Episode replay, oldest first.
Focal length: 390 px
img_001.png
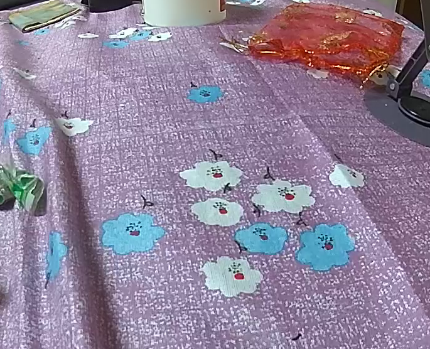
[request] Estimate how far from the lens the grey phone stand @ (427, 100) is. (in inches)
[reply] 10.4 inches
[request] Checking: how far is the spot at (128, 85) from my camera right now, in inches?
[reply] 10.3 inches
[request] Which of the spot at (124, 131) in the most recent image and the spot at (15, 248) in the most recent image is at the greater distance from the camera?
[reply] The spot at (124, 131) in the most recent image
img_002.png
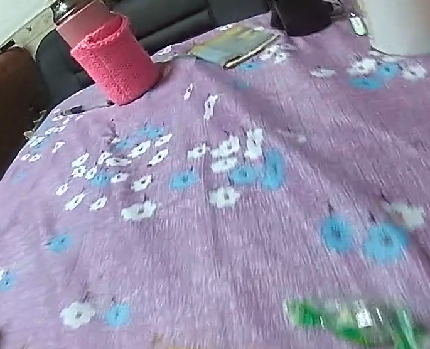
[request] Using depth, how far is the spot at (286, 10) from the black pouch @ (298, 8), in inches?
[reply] 0.5 inches
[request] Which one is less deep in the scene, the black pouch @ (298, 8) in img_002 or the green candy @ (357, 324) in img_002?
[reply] The green candy
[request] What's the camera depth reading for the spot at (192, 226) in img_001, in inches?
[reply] 6.2 inches
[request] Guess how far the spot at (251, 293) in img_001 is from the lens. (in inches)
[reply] 5.2 inches
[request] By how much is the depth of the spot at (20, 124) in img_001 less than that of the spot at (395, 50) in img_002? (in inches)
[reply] 4.1 inches
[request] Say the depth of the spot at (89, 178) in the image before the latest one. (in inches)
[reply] 7.3 inches
